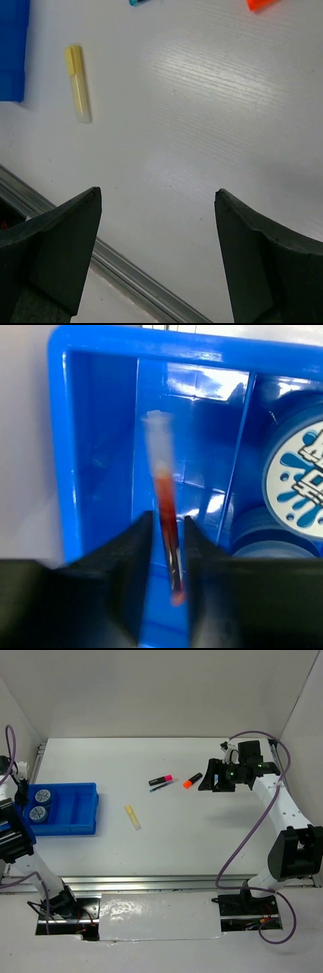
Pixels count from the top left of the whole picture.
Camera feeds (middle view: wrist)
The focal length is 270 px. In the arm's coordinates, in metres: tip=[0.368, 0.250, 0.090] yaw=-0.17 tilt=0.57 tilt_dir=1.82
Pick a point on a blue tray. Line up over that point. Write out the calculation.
Blue tray: pixel (164, 346)
Going straight down, the gripper lands at: (192, 479)
Error right in the image ≈ 0.005 m (as if seen from straight overhead; perspective puts the point's pixel left of the landing spot)
Error up in the image ≈ 0.085 m
Image right, in the arm's axes = (cos(yaw), sin(yaw)) = (cos(-0.17), sin(-0.17)) = (0.986, -0.169)
Image up, in the arm's axes = (-sin(yaw), cos(yaw)) = (0.169, 0.986)
Move = error right · image right + error up · image up = 0.005 · (0.986, -0.169) + 0.085 · (0.169, 0.986) = (0.019, 0.083) m
New position = tip + move = (0.368, 0.250) + (0.019, 0.083) = (0.387, 0.333) m
Length of the move = √(0.019² + 0.083²) = 0.085 m
Lined up to begin with (within 0.02 m)? 0.085 ≥ 0.02, so no
